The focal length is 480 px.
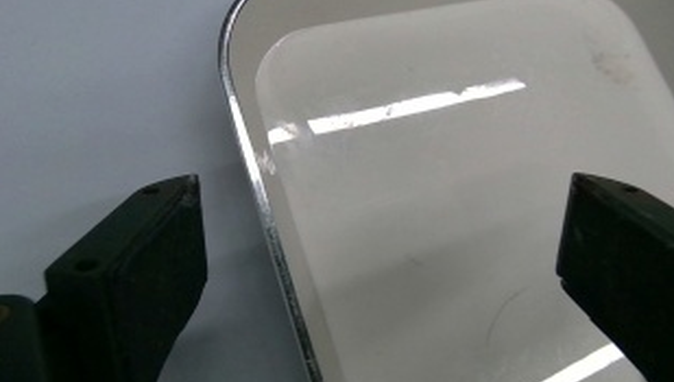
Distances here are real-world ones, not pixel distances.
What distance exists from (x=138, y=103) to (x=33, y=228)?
0.04m

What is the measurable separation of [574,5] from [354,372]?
0.14m

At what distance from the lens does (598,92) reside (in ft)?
0.50

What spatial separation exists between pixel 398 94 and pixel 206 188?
6.1 centimetres

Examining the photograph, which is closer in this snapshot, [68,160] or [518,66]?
[68,160]

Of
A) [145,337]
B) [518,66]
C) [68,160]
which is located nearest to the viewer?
[145,337]

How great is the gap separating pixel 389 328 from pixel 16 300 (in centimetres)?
8.0

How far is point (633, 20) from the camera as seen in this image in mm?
161

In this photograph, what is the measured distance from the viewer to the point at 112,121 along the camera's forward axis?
12.3 cm

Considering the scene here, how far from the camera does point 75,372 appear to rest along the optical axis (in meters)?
0.07

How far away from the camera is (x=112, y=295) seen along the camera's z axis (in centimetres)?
6.4

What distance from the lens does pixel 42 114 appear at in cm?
12.0

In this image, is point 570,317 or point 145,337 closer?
point 145,337

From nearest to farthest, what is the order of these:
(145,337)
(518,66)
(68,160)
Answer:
(145,337)
(68,160)
(518,66)

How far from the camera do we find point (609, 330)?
0.266ft

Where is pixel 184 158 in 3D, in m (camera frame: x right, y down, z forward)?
(-0.039, -0.008, 0.123)

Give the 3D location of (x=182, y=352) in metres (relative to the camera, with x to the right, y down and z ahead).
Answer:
(-0.035, 0.037, 0.108)

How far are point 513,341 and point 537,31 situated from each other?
0.10 m

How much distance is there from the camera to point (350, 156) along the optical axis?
0.427 feet

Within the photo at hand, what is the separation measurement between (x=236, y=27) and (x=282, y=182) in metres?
0.04

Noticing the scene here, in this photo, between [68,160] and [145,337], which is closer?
[145,337]

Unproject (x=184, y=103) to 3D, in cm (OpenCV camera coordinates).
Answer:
(-4.0, -2.3, 12.7)

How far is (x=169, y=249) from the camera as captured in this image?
0.08 m
